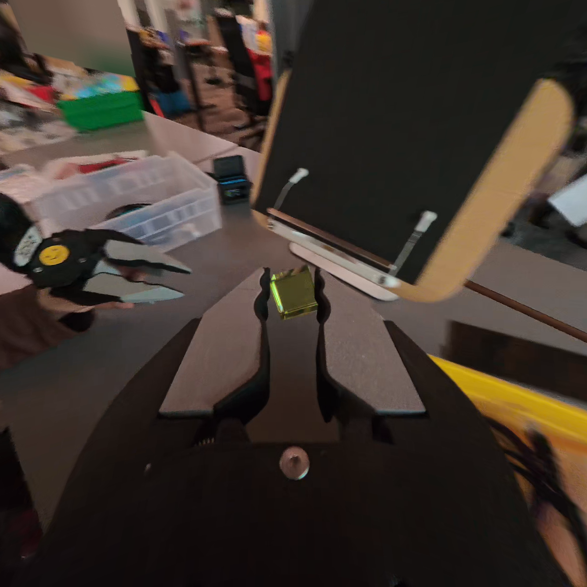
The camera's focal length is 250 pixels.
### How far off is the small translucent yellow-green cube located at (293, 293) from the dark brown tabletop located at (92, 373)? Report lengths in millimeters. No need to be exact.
352

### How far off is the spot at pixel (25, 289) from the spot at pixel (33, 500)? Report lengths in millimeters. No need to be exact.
239

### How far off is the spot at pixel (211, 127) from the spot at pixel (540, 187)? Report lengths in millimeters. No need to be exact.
3765

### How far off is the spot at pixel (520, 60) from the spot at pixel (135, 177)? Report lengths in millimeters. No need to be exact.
648

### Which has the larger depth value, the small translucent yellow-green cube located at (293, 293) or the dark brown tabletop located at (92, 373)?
dark brown tabletop

